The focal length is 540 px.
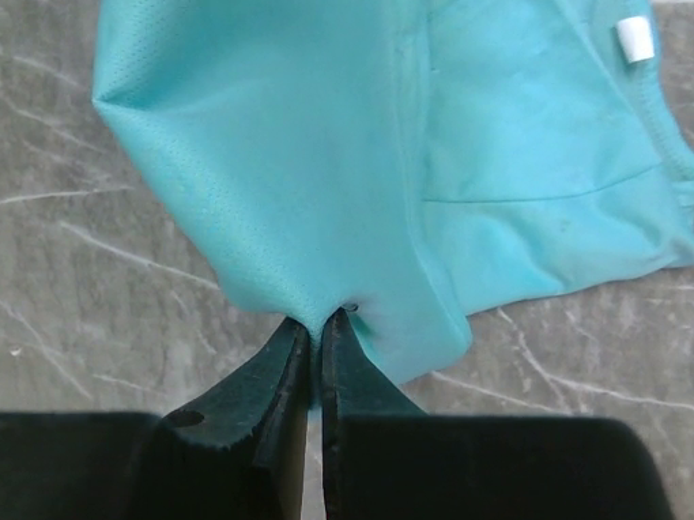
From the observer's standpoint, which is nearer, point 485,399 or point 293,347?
point 293,347

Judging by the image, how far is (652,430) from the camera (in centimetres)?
34.3

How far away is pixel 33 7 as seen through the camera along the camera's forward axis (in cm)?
29.8

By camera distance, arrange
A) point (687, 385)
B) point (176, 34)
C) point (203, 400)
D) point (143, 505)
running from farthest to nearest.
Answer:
point (687, 385) > point (176, 34) > point (203, 400) > point (143, 505)

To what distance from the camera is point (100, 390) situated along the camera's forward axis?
1.058 feet

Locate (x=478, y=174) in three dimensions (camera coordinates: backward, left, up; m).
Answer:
(-0.313, -0.077, 0.050)

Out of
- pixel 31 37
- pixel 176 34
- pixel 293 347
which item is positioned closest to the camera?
pixel 293 347

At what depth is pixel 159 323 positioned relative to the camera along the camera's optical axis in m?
0.320

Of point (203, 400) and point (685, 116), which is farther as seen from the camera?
point (685, 116)

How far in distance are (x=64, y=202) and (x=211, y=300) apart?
4.07 inches

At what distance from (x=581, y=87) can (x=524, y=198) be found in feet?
0.231

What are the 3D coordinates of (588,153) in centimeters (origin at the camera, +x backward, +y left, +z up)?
(-31.2, -14.0, 6.2)

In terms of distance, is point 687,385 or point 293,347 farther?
point 687,385

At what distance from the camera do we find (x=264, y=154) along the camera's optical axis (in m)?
0.150

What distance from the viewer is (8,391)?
1.049 feet

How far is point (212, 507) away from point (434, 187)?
0.279 m

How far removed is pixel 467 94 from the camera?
12.15 inches

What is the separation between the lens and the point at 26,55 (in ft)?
0.986

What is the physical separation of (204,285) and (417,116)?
158 mm

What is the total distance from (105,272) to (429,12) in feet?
0.792

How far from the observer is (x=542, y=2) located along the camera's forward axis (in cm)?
30.4

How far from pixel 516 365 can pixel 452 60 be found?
0.187 m

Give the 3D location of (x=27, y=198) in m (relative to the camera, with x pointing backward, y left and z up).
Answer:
(-0.309, 0.188, 0.036)
